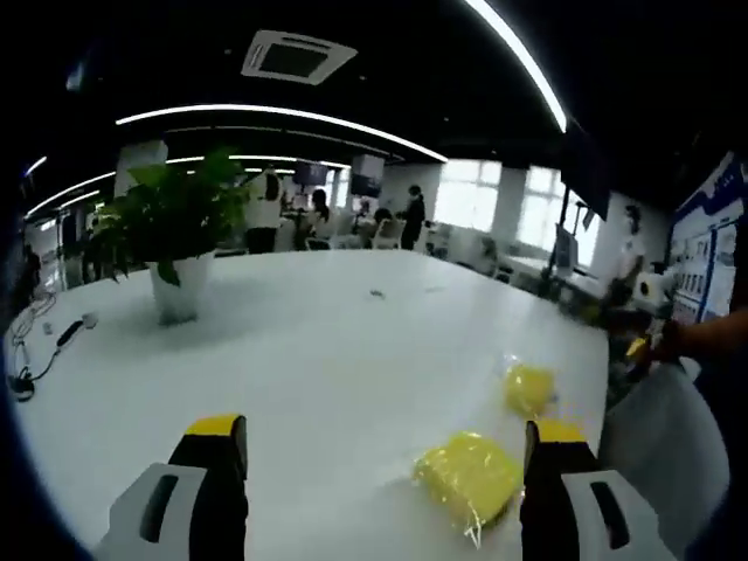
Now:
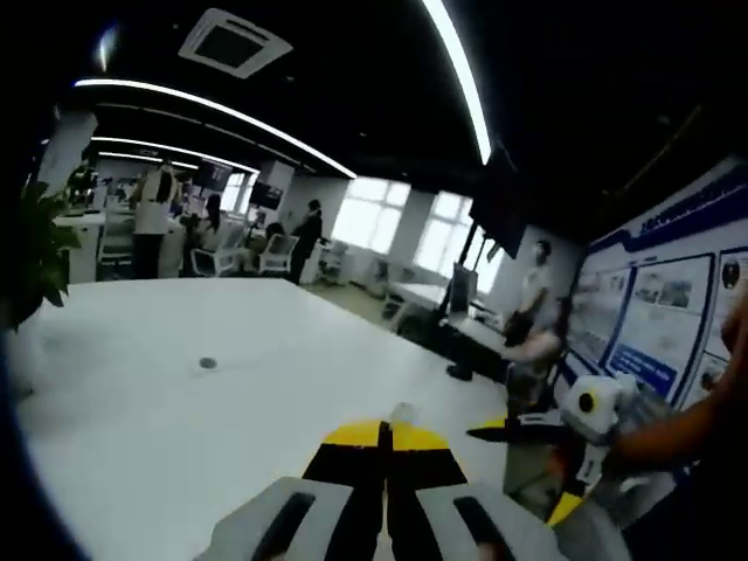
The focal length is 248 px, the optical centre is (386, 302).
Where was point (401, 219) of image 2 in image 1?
[498, 196]
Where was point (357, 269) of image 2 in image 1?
[463, 248]
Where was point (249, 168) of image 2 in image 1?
[339, 165]
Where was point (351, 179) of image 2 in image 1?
[443, 163]
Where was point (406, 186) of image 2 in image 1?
[497, 164]
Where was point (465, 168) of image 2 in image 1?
[546, 140]
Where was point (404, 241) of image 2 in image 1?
[505, 218]
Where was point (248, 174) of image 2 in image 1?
[338, 170]
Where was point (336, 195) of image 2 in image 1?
[431, 180]
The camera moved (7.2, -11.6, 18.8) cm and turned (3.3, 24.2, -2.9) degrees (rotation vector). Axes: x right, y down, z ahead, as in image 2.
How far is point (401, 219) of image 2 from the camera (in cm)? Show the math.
Same point in image 1: (498, 196)
Lens distortion: too large to triangulate
Depth ≈ 470.8 cm
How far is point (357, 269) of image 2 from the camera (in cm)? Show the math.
Same point in image 1: (463, 248)
Lens distortion: small
With the camera's turn undone = (463, 248) rotated by (-3.3, -24.2, 2.9) degrees = (358, 266)
Parallax in y = 266 - 269 = -3 px, too small to triangulate
Depth ≈ 497.1 cm
